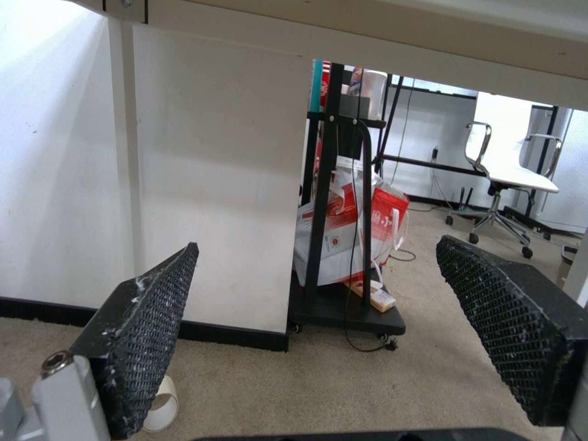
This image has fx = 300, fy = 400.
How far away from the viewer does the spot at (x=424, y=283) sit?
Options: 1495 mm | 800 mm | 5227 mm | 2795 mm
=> 1495 mm
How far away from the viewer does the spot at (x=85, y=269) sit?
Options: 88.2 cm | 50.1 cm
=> 88.2 cm
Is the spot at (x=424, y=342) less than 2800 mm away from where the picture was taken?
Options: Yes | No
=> Yes
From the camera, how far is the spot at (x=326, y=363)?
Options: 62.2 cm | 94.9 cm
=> 94.9 cm
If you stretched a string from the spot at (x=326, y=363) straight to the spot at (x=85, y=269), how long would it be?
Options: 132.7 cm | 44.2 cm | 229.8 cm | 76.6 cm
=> 76.6 cm
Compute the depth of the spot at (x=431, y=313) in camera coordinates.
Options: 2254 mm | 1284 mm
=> 1284 mm
